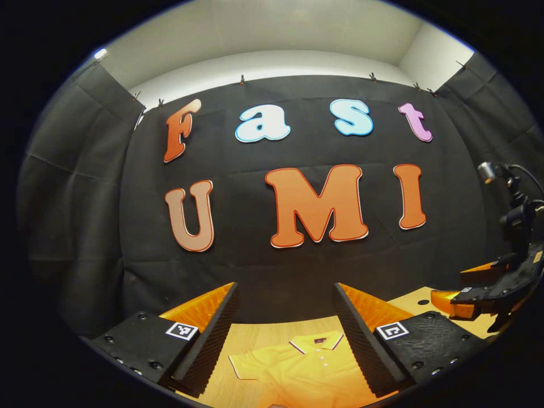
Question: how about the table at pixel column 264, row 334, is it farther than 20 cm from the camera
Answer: Yes

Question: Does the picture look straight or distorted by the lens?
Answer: It looks distorted, with a wide fisheye view and dark corners.

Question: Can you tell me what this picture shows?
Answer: A fisheye view shows two gripper fingers over a wooden surface with a yellow collared shirt on it, in front of a black curtain with colourful letters spelling "Fast UMI", and another robotic device at the right.

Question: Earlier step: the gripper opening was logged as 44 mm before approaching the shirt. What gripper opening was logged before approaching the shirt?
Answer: The logged gripper opening was 44 mm.

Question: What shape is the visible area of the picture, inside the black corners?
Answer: It is roughly circular, with the top and bottom cut off.

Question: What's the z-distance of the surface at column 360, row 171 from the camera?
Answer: Roughly 63.9 cm from the viewpoint.

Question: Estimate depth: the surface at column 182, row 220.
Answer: 69.8 cm.

